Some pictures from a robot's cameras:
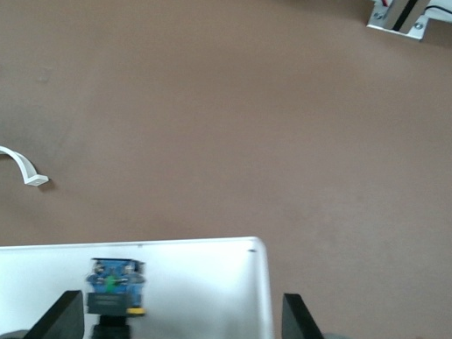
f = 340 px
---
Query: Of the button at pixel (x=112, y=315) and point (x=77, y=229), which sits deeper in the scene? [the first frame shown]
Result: Point (x=77, y=229)
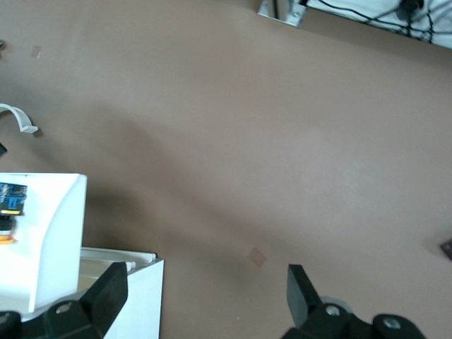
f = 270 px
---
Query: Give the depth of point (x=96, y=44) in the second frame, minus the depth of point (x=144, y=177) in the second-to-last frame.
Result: 10.4 cm
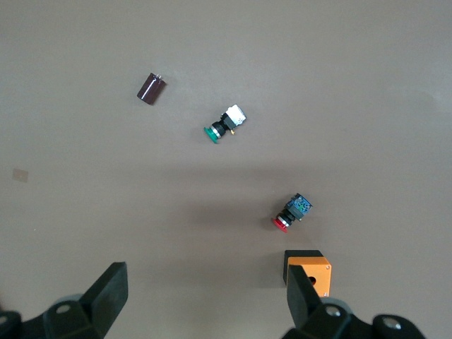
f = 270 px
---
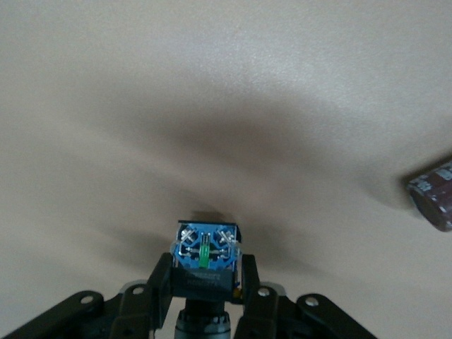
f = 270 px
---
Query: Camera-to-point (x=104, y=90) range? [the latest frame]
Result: 15.7 cm
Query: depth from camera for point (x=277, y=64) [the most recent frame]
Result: 14.4 cm
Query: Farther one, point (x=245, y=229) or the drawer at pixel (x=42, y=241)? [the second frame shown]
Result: Point (x=245, y=229)
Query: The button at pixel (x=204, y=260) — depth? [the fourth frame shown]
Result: 14.4 cm
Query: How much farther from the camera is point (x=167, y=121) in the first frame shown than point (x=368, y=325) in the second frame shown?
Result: 42.8 cm
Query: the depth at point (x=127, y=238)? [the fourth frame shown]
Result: 18.1 cm
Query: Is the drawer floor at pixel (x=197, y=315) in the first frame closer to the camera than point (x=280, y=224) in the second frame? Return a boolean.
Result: True
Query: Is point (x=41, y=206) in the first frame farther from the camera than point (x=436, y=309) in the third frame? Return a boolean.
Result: False
